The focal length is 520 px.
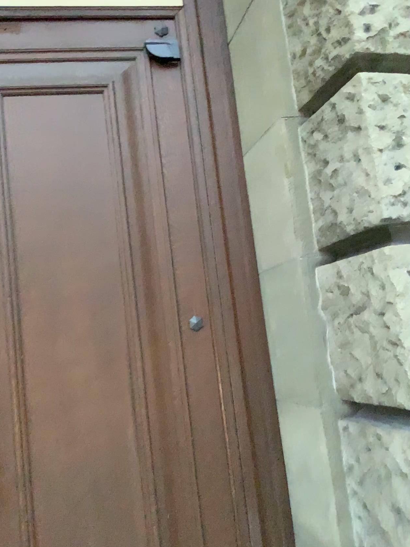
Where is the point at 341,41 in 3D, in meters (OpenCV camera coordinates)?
(0.42, -0.71, 1.60)

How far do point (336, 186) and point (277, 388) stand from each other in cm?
85

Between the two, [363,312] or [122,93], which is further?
[122,93]

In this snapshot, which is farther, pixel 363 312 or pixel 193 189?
pixel 193 189

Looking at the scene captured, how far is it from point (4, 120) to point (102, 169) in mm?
434

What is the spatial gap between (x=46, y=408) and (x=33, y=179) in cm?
89

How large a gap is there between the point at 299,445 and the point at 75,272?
106 centimetres

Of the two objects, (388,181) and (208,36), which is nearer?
(388,181)

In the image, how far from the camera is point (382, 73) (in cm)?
157

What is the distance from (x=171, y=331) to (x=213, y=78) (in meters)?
1.10

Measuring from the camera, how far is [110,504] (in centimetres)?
195

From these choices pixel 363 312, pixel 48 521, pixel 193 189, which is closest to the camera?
pixel 363 312

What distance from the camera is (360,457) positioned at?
1.64 metres

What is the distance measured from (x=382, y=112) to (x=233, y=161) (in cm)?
79

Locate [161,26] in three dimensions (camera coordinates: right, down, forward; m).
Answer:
(-0.19, -1.07, 2.26)

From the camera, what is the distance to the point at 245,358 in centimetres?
209

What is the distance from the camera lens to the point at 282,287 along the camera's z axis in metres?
1.96

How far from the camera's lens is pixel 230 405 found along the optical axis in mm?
2073

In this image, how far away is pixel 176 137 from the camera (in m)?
2.20

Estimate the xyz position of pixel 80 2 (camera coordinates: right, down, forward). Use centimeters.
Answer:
(-53, -115, 219)

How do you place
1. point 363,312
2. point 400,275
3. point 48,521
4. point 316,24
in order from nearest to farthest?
point 400,275 < point 363,312 < point 316,24 < point 48,521

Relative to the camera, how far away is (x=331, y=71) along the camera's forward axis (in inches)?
64.7

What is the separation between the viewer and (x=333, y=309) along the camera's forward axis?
1698 mm
